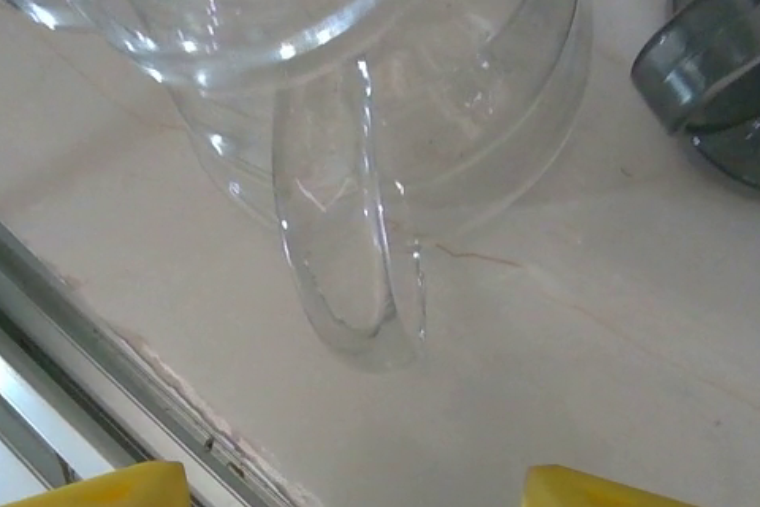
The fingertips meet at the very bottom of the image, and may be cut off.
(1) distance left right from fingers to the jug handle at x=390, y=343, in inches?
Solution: Right: 0.4 inches.
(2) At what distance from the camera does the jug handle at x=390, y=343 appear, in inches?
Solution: Roughly 6.5 inches.
